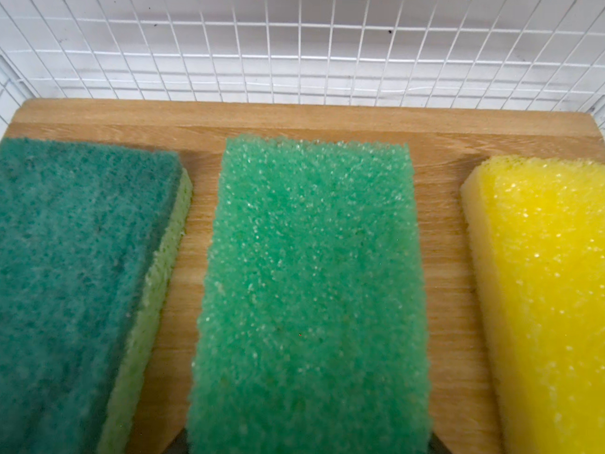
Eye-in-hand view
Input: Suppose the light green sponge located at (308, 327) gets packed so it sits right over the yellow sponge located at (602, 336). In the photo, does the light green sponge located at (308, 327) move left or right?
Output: Right.
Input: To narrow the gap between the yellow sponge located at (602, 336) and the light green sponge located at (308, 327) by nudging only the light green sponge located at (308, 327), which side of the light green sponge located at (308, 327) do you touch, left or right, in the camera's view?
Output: Left.
